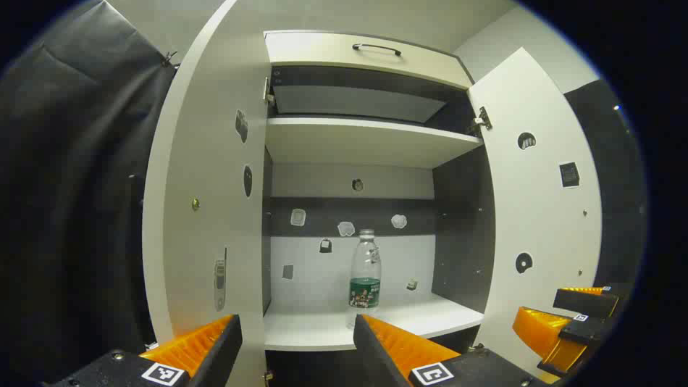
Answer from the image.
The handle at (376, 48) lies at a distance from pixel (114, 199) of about 79 centimetres.
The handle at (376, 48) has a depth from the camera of 45 centimetres.
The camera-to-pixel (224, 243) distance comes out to 16 centimetres.
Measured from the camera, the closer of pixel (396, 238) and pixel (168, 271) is pixel (168, 271).
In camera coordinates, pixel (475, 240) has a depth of 48 centimetres.
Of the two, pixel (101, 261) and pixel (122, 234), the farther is pixel (122, 234).
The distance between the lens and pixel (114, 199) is 38 centimetres.
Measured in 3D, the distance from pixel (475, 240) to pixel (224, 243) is 53 centimetres.
